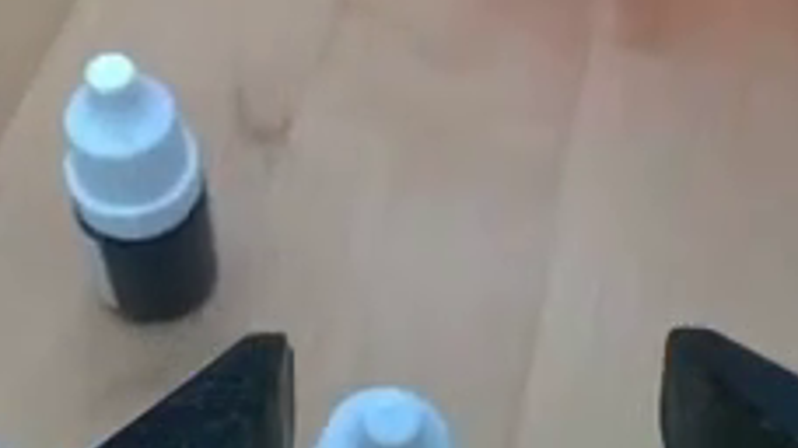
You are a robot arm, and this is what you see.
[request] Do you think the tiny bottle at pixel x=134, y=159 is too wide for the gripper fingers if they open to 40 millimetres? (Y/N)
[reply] N
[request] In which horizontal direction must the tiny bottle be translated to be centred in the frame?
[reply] right
